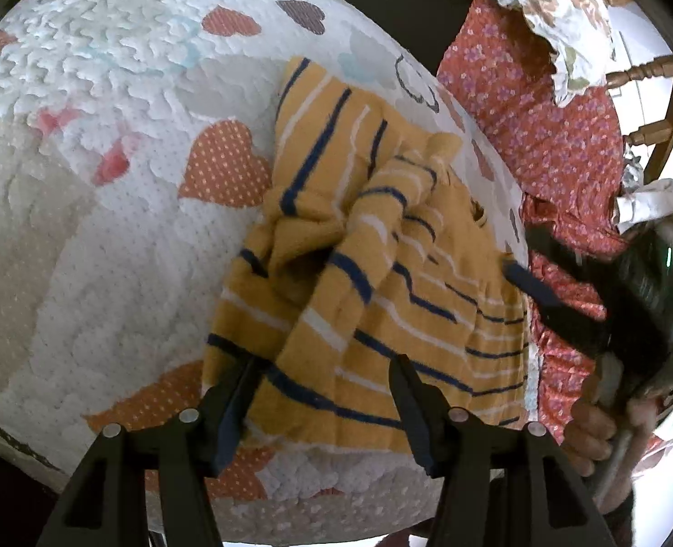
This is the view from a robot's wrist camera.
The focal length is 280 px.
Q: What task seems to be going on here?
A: Someone seems to be folding or straightening a piece of clothing on a bed using grippers.
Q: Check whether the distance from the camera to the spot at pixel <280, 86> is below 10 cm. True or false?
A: false
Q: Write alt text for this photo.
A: A striped mustard-yellow garment lies bunched up on a quilted cover printed with hearts, with black gripper fingers in front.
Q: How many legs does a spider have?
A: A spider has eight legs.
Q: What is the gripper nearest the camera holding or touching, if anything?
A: Seemingly the striped yellow fabric
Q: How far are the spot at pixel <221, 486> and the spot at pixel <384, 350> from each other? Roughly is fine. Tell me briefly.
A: Around 12 cm, point to point.
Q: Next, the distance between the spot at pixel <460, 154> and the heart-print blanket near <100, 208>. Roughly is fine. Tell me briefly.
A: Close to 46 cm.
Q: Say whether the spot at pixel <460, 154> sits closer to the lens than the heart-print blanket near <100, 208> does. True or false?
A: false
